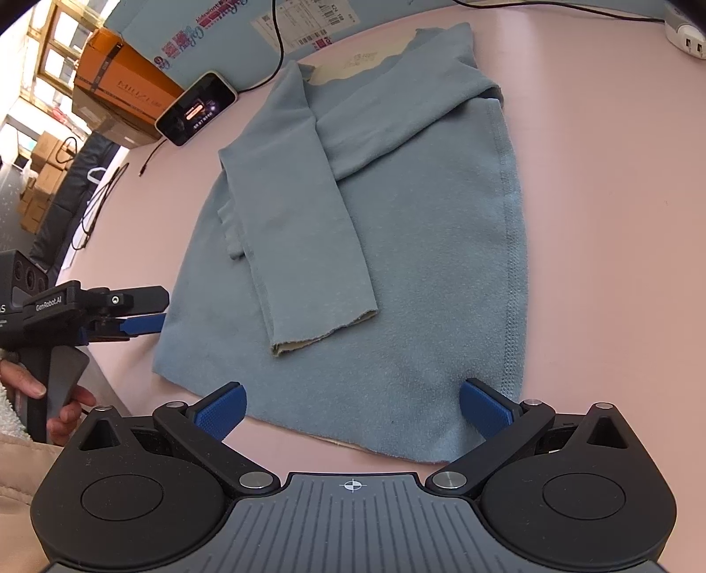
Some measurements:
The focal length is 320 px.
1. Find the depth of pixel (200, 59). Give it in cm. Just the number.
34.8
2. Compute the norm of the vector from pixel (366, 24) to pixel (200, 59). Give it in cm. Just the number.
24.8
3. How much distance separates the camera from pixel (211, 109), in cm? Just the number.
42.2
4. which one closer to camera, pixel (453, 289) or pixel (366, 24)?
pixel (453, 289)
5. i need the depth for pixel (467, 174)
Give it in cm. Just the number.
17.4
